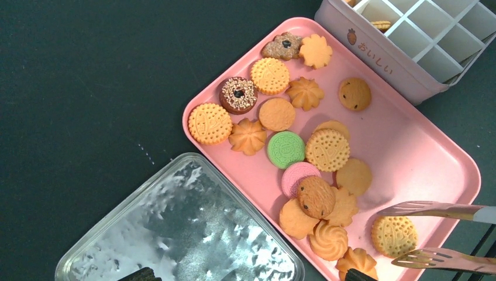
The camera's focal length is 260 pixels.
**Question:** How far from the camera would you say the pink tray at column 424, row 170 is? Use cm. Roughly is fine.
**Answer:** 30 cm.

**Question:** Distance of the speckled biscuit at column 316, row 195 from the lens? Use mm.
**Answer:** 261 mm.

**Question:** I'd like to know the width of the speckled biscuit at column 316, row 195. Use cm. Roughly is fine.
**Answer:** 4 cm.

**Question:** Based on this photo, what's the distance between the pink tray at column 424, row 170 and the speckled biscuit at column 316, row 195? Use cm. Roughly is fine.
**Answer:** 15 cm.

